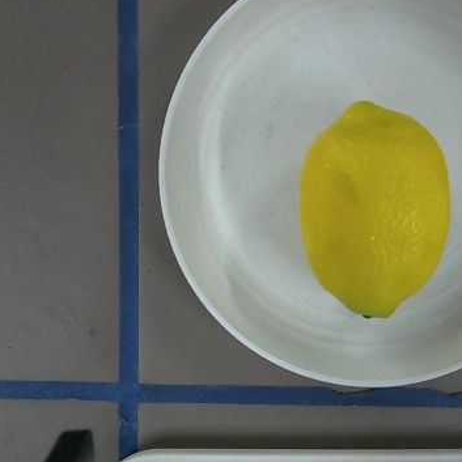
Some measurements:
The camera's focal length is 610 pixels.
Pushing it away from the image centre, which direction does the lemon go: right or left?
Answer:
Right.
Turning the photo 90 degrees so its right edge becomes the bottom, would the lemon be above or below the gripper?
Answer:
Below.
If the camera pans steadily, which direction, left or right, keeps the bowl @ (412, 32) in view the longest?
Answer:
Right.
